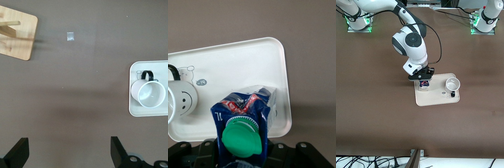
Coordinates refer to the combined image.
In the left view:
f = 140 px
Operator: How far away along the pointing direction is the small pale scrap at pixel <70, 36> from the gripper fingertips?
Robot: 36.1 centimeters.
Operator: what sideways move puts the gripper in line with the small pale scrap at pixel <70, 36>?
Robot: 2.2 centimeters left.
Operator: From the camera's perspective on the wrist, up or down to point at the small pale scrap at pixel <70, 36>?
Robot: Up.
